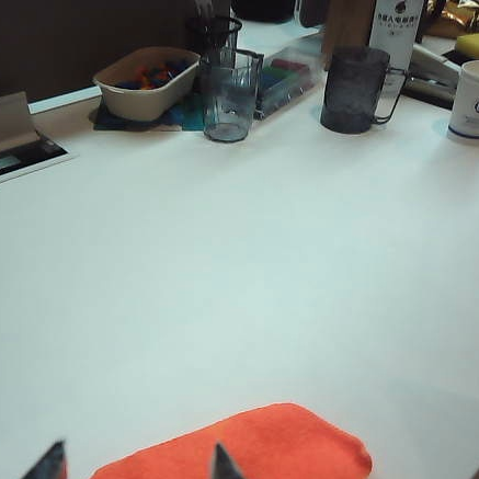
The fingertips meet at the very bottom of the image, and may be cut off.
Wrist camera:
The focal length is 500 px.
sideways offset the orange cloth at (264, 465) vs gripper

Right 5.7 cm

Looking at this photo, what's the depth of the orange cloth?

30.9 cm

